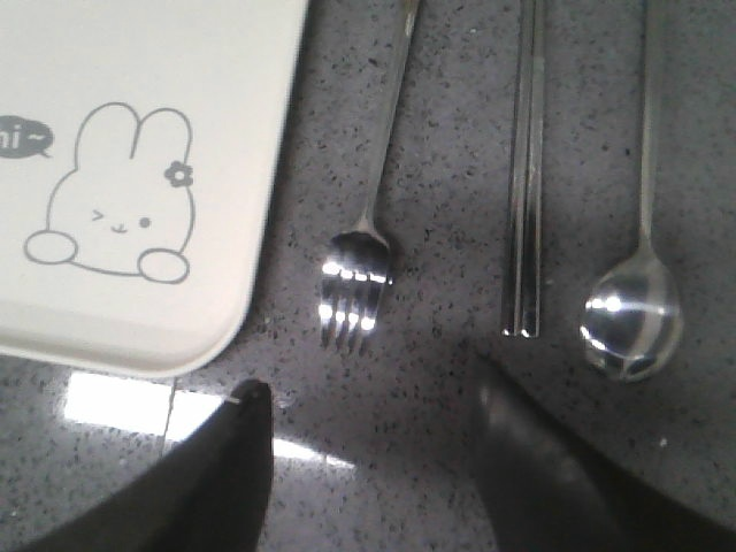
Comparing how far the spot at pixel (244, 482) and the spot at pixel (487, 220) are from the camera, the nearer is the spot at pixel (244, 482).
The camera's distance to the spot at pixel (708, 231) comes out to 22.3 cm.
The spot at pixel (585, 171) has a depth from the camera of 22.8 cm.
